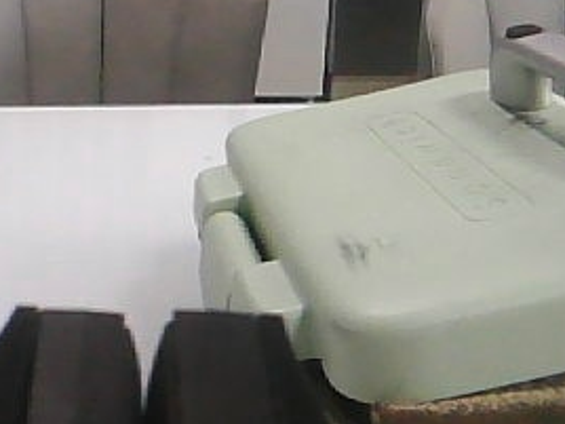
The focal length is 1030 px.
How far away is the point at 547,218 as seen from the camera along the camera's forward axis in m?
0.404

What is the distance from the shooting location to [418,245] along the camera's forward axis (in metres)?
0.400

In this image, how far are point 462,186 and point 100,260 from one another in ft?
0.869

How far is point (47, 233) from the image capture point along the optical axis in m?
0.658

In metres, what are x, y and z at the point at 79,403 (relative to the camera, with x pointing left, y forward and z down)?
(0.019, 0.094, 0.018)

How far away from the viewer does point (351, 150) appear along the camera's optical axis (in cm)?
49.8

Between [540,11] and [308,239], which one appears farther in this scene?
[540,11]

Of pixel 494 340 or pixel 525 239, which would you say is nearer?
pixel 494 340

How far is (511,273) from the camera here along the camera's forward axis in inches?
14.71

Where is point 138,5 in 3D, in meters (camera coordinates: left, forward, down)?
(0.221, 1.566, -0.318)

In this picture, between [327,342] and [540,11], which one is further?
[540,11]

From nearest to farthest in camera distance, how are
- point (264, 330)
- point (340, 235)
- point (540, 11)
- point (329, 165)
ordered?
point (264, 330) → point (340, 235) → point (329, 165) → point (540, 11)

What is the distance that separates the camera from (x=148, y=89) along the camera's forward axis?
1.594 metres

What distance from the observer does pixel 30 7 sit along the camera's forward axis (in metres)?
1.532

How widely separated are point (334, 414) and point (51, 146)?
0.493 metres

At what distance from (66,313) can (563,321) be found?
28.2cm

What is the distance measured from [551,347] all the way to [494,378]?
22 mm

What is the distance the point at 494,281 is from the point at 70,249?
13.20 inches

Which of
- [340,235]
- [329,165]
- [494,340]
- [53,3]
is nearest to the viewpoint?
[494,340]

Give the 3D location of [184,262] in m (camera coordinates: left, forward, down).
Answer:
(0.059, 0.629, 0.031)

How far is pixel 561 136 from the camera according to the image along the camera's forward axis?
46.9cm

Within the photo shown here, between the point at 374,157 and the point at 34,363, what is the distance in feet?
1.289

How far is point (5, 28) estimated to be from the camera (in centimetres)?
150.3
